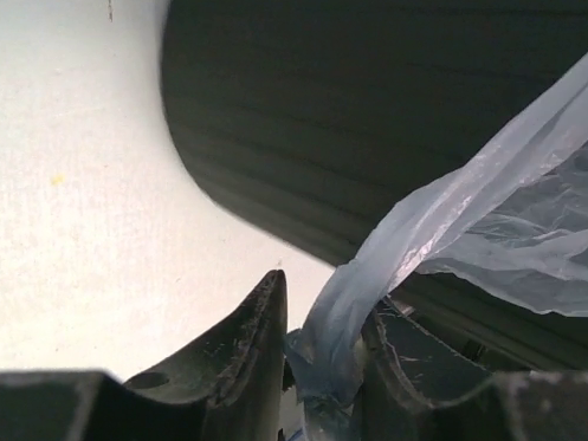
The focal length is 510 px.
Q: Between the surface at [466, 271] and the surface at [421, 381], which is at greater depth?
A: The surface at [466, 271].
Q: Between the surface at [52, 5] and the surface at [441, 303], which is at greater depth?
A: The surface at [52, 5].
Q: Between the surface at [199, 57] and the surface at [374, 85], which is at greater depth?
A: The surface at [199, 57].
Q: distance camera the surface at [124, 77]
A: 22.7 centimetres.
Q: Measure how far the surface at [52, 5] and the surface at [124, 77] are from each other.
A: 4.0 centimetres.
Q: need distance the surface at [199, 57] to the surface at [421, 381]
A: 17.8 centimetres.
